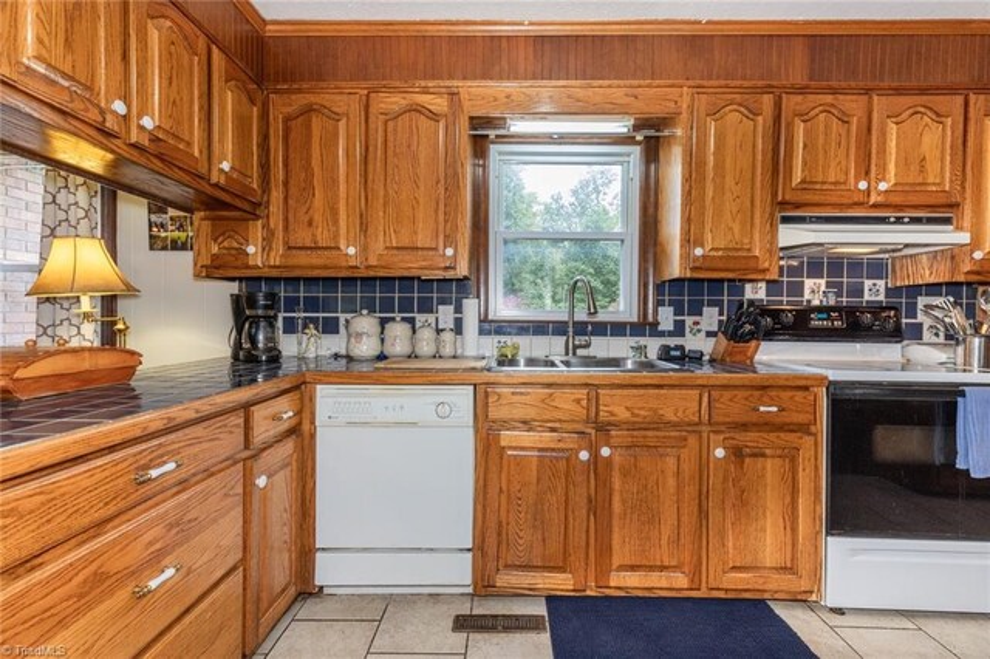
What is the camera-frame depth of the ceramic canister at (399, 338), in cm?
261.3
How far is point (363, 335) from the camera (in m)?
2.582
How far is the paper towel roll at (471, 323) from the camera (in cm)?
265.4
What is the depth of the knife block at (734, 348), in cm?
245.5
